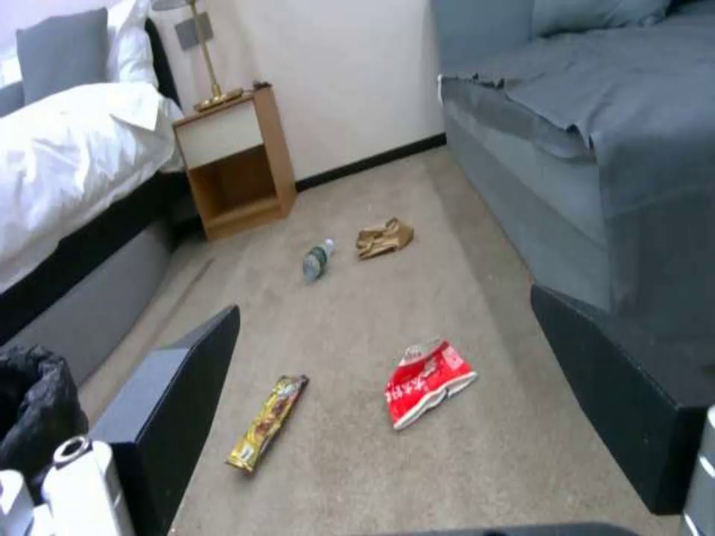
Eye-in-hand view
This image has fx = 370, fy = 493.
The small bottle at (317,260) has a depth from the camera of 111.3 centimetres.
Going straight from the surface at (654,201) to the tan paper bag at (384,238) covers 76.6 centimetres.
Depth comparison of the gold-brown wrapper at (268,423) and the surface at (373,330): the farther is the surface at (373,330).
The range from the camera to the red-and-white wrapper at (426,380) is 64.9 centimetres.
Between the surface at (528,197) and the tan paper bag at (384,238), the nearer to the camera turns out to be the surface at (528,197).
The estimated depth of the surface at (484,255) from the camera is 96.0 centimetres.
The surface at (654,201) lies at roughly 40.4 centimetres from the camera.
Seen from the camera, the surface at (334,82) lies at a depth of 183.8 centimetres.
